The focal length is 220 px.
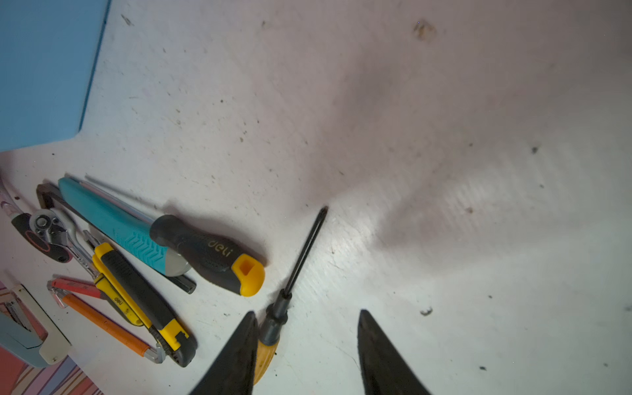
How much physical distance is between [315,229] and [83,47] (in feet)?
0.54

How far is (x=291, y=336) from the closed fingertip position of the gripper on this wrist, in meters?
0.09

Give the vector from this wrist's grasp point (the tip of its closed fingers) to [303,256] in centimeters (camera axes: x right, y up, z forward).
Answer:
(0.1, 1.7, 3.9)

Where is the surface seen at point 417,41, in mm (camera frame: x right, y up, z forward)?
(41, 53, 80)

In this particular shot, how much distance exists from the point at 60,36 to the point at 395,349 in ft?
0.67

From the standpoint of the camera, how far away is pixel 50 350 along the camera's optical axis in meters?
0.41

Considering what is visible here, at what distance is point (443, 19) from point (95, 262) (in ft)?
1.05

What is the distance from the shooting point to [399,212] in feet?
0.34

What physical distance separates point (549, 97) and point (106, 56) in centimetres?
21.9

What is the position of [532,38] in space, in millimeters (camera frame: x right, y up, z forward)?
(72, 47, 69)

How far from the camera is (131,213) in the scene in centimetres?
18.9

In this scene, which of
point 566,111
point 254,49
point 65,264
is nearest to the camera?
point 566,111

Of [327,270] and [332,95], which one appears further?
[327,270]

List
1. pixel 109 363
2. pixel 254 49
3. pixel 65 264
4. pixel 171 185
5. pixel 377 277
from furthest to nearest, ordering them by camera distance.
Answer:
pixel 109 363 > pixel 65 264 > pixel 171 185 > pixel 377 277 > pixel 254 49

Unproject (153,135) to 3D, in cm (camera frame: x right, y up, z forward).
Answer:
(-9.9, 3.8, 14.6)

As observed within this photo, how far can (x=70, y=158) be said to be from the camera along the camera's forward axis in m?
0.19

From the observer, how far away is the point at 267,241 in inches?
5.65

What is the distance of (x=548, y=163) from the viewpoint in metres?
0.08

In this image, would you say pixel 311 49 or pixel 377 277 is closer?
pixel 311 49

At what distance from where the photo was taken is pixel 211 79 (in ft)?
0.38

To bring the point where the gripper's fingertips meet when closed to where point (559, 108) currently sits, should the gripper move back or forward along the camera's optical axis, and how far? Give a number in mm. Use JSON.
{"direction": "back", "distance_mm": 21}

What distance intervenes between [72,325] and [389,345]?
56.7 cm

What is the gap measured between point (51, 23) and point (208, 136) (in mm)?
86

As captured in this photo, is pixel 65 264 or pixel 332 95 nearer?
pixel 332 95

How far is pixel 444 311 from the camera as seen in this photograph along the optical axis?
11.5cm

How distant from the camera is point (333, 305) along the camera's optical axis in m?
0.14

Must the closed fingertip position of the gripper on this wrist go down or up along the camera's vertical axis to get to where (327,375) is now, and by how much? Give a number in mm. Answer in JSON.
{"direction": "down", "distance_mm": 78}
